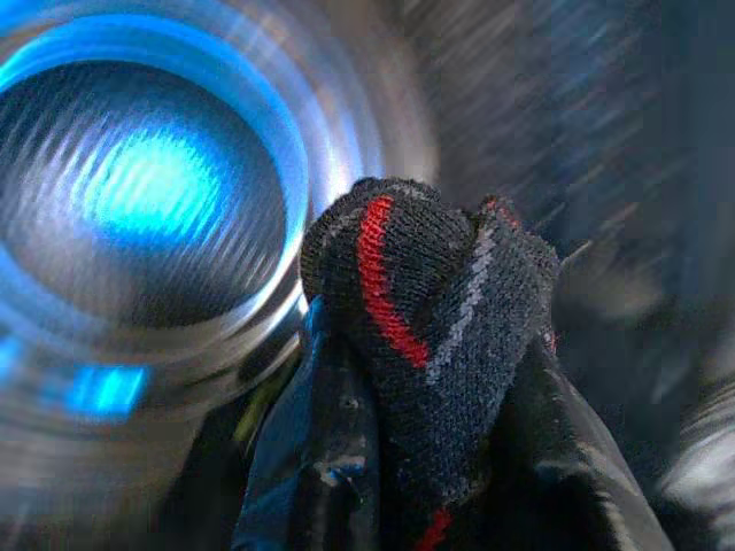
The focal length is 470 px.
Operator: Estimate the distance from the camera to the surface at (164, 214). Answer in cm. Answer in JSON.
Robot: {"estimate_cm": 49.0}
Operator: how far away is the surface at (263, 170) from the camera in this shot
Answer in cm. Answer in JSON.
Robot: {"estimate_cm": 52.6}
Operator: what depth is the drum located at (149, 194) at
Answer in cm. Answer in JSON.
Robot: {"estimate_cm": 48.0}
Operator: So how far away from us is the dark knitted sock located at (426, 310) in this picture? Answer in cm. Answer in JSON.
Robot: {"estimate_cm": 6.0}
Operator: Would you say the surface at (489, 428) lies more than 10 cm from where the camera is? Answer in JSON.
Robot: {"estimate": false}
